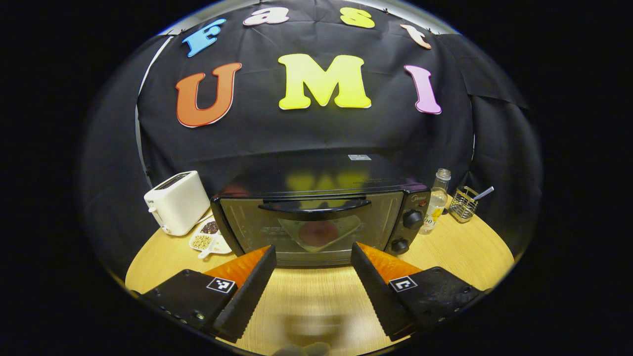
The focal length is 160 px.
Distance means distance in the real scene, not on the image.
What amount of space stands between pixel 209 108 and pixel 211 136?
13.3cm

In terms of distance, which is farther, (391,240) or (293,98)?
(293,98)

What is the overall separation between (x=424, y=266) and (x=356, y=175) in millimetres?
273

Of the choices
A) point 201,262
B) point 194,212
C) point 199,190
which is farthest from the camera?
point 199,190

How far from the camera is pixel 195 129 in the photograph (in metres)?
0.449

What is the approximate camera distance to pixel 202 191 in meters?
0.453

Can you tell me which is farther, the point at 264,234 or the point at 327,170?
the point at 327,170

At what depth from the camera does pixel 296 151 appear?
53.4cm

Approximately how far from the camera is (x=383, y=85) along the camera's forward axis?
476mm

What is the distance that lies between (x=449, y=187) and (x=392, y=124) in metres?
0.552

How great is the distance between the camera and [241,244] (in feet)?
0.770

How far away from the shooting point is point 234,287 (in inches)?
2.56

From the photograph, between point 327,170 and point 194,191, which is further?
point 194,191

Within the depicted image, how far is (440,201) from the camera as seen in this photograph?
0.883 ft

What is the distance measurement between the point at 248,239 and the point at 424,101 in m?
0.804

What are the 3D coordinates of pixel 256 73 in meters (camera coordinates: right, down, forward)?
(-0.217, -0.456, 0.432)

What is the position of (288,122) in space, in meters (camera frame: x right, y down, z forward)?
(-0.092, -0.228, 0.506)

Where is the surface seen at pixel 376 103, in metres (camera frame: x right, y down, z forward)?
(0.234, -0.335, 0.499)

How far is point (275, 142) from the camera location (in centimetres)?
52.0

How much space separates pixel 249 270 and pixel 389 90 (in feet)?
2.348

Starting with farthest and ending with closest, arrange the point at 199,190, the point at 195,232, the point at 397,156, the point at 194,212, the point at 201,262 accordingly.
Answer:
the point at 397,156 > the point at 199,190 > the point at 194,212 > the point at 195,232 > the point at 201,262

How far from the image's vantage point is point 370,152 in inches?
21.83

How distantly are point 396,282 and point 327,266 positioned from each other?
9.66 inches
